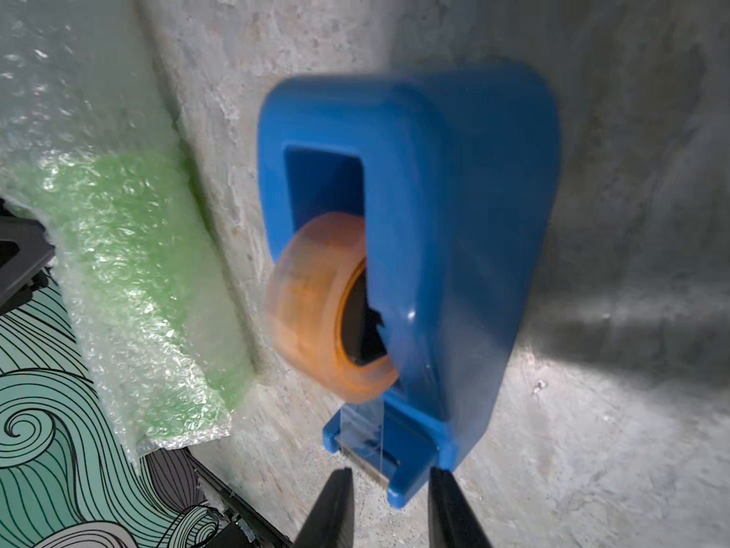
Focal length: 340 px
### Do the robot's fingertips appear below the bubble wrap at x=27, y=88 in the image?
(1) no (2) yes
2

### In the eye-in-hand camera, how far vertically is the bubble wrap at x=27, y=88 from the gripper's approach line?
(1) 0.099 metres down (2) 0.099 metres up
2

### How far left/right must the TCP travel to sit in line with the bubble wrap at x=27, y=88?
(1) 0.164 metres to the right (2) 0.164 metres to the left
2

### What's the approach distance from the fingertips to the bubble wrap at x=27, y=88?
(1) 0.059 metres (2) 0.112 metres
2

